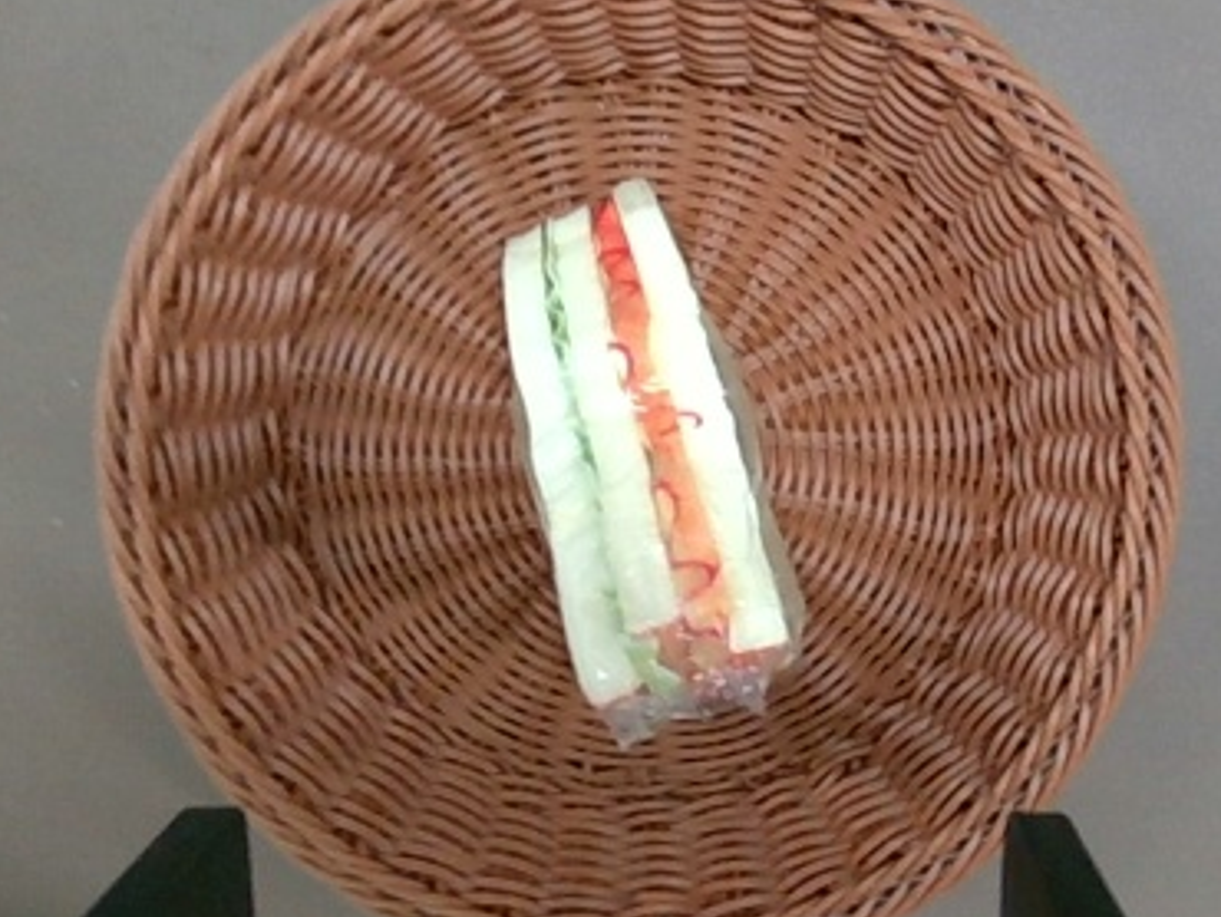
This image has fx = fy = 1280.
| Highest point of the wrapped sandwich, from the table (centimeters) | 13.0 |
